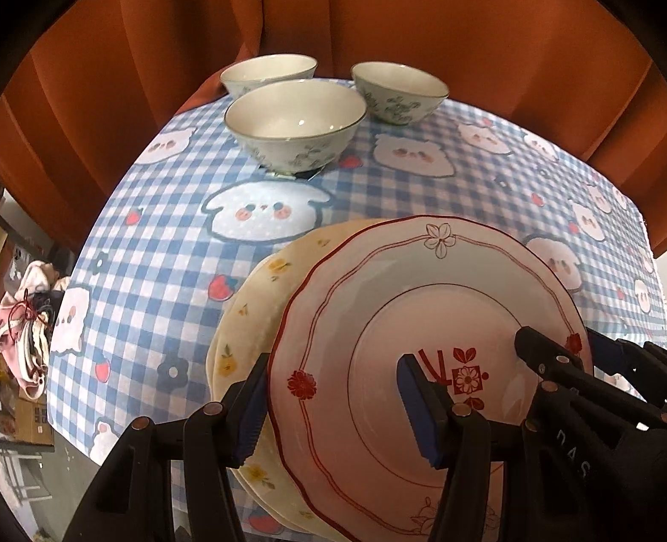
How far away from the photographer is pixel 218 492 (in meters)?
0.039

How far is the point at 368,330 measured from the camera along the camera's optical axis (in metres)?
0.130

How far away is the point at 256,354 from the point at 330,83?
0.852 ft

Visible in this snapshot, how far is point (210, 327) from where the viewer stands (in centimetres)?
17.8

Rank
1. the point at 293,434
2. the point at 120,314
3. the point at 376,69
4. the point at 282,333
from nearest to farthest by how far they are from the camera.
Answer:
the point at 293,434
the point at 282,333
the point at 120,314
the point at 376,69

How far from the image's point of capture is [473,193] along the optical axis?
260 mm

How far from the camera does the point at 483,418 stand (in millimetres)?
64

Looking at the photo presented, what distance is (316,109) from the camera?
0.236m

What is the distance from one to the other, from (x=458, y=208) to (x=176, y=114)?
0.451m

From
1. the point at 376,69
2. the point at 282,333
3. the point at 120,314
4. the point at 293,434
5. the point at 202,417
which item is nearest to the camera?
the point at 202,417

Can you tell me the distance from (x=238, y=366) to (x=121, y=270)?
0.180 meters

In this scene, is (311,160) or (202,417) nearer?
(202,417)

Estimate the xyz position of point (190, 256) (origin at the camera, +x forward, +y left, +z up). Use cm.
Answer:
(20.4, 12.5, 1.4)

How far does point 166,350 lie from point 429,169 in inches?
12.39

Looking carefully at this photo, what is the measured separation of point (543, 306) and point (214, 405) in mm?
169

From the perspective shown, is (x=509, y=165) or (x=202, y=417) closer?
(x=202, y=417)

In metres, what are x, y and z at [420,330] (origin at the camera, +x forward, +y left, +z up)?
(0.130, -0.046, -0.031)

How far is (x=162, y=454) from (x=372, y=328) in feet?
0.365

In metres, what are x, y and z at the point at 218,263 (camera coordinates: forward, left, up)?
(0.203, 0.095, 0.007)

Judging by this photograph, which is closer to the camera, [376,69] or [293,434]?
[293,434]

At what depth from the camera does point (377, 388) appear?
117 mm

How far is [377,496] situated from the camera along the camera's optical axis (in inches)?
3.00

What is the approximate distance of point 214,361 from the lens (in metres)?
0.129
